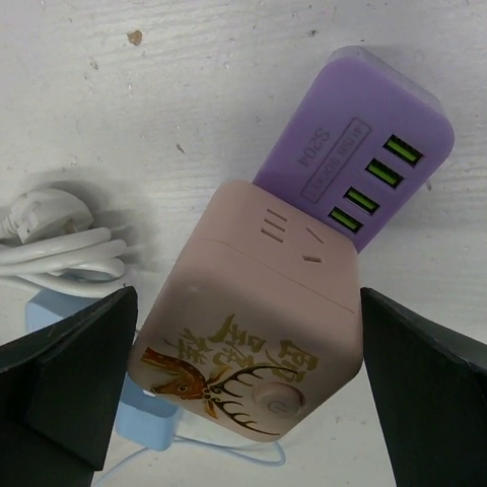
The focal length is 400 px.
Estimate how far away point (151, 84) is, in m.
0.17
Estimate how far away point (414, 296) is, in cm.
18.9
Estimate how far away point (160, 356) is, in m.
0.12
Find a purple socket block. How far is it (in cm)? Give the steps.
Position in the image: (363, 152)
Edges: (316, 218), (406, 79)
Size in pixels = sqrt((406 - 316)**2 + (218 - 79)**2) = 166 px
True size ~ 5.5 cm
Depth = focal length * true size / size in pixels = 400 * 5.5 / 166 = 13.3 cm
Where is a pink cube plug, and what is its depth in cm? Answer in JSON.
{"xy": [252, 336], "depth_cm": 10.9}
